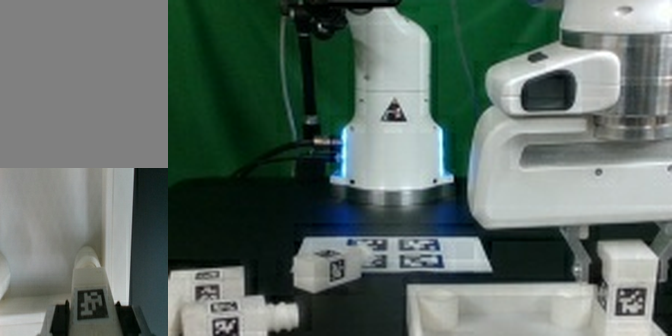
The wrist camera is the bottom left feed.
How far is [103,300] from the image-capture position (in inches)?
3.16

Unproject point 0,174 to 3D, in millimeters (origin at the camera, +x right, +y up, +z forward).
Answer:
(-95, 49, 136)

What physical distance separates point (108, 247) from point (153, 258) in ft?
0.253

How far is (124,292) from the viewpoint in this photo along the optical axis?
133 millimetres

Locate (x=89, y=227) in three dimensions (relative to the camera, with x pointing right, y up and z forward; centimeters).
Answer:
(0.7, 1.7, 14.7)

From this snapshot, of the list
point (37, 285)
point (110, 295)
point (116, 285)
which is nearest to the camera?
point (110, 295)

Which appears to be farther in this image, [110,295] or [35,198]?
[35,198]

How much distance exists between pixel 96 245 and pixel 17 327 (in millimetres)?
105

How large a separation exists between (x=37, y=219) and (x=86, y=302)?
0.312ft

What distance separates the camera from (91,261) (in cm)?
12.6

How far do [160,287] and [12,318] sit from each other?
189 mm

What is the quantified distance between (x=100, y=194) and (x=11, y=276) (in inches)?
4.90

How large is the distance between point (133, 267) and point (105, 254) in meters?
0.056

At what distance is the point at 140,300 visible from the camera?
169mm

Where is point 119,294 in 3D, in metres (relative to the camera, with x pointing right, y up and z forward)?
(0.040, -0.027, 0.133)

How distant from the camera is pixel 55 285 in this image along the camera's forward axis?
0.511ft

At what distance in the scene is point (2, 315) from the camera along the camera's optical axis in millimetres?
134

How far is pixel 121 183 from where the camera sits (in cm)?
11.6

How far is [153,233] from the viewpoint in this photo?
15.5 cm

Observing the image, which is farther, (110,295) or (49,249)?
(49,249)

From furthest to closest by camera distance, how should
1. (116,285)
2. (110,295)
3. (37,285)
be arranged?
(37,285) > (116,285) > (110,295)

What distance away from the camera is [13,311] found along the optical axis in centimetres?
13.8

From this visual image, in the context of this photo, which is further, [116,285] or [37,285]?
[37,285]
